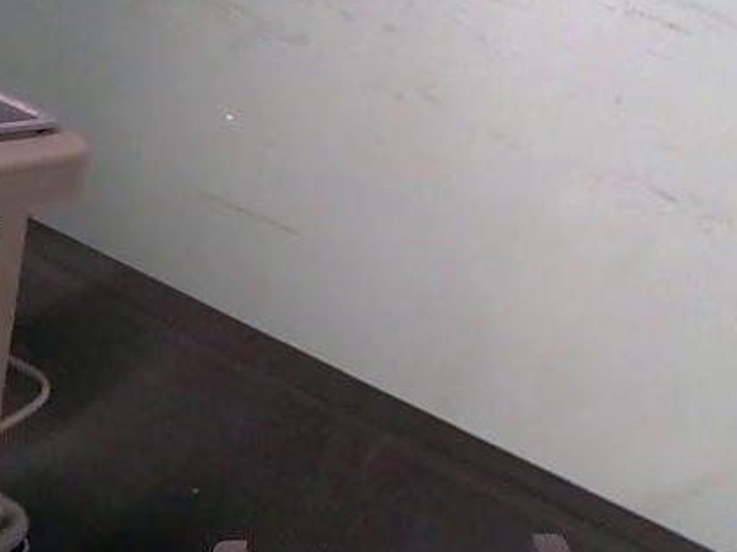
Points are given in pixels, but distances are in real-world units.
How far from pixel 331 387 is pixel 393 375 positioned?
35.9 centimetres

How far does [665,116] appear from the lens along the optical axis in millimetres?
618

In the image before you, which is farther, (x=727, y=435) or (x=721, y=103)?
(x=727, y=435)

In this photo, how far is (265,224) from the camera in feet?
2.47

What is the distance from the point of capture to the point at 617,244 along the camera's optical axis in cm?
66.1

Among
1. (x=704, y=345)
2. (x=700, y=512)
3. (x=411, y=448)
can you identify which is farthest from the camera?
(x=700, y=512)

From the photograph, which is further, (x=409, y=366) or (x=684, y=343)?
(x=409, y=366)

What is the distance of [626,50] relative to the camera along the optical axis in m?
0.61

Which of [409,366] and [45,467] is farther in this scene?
[409,366]

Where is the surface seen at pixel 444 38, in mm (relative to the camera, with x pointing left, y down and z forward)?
(-69, -217, 648)

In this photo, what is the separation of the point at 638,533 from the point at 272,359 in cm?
22.9

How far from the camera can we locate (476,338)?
72.9cm

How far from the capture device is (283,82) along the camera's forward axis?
701mm

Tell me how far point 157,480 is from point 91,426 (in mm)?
43

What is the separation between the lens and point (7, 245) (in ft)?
0.54

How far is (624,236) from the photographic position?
0.66m

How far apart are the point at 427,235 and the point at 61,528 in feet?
1.64

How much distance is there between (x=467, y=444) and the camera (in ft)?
1.37

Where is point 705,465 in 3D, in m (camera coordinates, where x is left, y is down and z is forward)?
(-0.338, 0.191, 0.703)

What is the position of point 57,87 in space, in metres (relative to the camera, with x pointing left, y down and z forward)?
(0.346, -0.210, 0.771)

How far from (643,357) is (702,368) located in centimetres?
5.3

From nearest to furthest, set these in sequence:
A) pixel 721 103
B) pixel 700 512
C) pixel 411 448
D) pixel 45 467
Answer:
pixel 45 467 < pixel 411 448 < pixel 721 103 < pixel 700 512

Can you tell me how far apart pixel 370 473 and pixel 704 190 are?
43.3cm
